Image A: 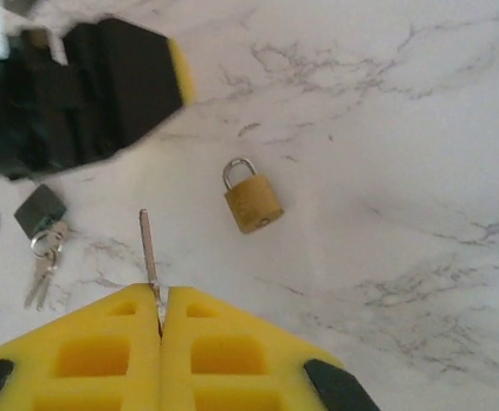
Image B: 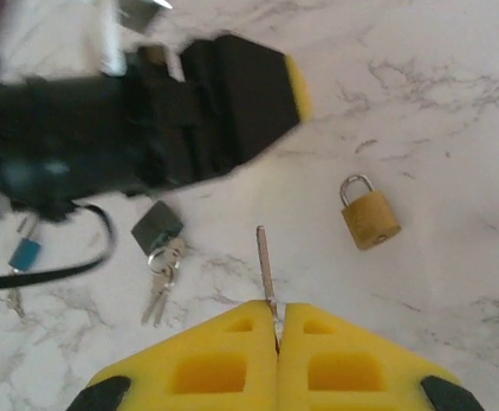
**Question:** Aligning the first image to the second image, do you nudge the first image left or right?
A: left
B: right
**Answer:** B

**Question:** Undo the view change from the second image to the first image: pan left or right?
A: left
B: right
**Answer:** A

